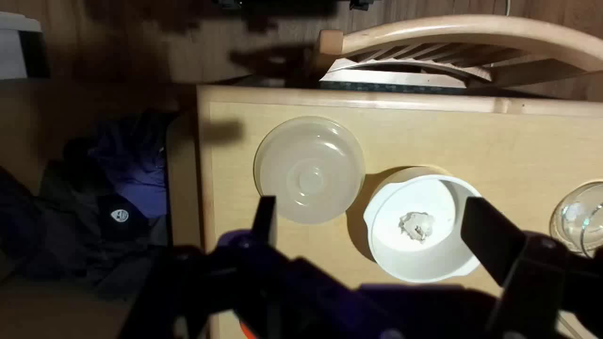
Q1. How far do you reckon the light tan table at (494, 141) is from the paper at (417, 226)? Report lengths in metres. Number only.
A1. 0.214

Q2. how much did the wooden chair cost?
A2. can't tell from a photo

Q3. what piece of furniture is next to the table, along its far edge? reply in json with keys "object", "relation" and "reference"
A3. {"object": "wooden chair", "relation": "next to", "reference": "table"}

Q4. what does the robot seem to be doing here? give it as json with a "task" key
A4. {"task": "seems to be moving a small crumpled item into or out of a dish, though it's not clear which"}

